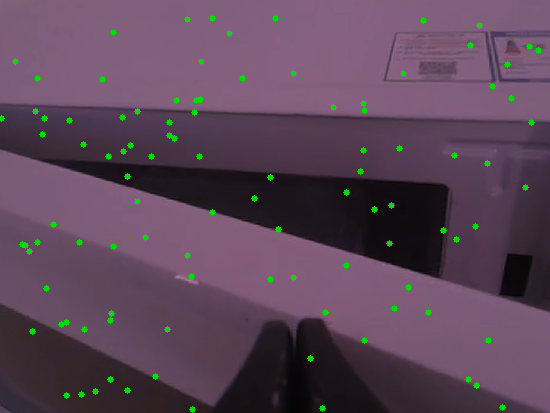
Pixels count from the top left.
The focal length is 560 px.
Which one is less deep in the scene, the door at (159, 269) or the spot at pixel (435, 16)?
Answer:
the door at (159, 269)
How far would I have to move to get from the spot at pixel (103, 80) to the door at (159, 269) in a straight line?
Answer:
around 160 mm
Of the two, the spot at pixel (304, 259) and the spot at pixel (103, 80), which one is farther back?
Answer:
the spot at pixel (103, 80)
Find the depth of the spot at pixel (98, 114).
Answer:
around 247 mm
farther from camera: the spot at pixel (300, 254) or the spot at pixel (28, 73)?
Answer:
the spot at pixel (28, 73)
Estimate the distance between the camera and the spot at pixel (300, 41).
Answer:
around 295 mm
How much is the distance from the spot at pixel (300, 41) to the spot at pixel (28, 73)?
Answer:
around 137 mm
